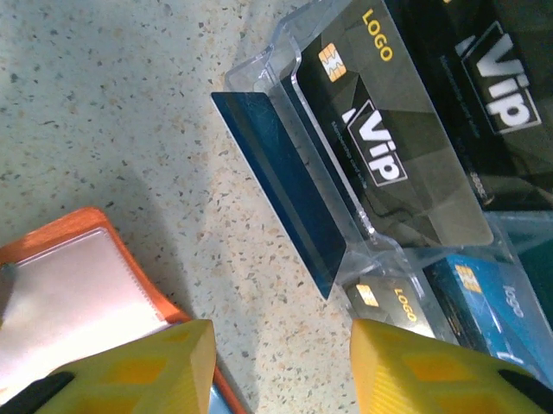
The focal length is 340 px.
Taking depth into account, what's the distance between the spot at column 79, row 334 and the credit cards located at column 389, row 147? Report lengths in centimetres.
16.6 centimetres
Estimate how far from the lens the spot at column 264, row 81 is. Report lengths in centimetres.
15.8 centimetres
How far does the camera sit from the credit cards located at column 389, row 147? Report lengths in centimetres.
11.6 centimetres
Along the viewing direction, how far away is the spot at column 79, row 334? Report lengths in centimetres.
16.5 centimetres
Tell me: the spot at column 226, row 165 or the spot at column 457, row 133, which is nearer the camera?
the spot at column 457, row 133
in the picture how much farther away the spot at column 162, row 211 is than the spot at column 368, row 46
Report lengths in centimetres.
6.6 centimetres
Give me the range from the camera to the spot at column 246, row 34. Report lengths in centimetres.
16.1 centimetres
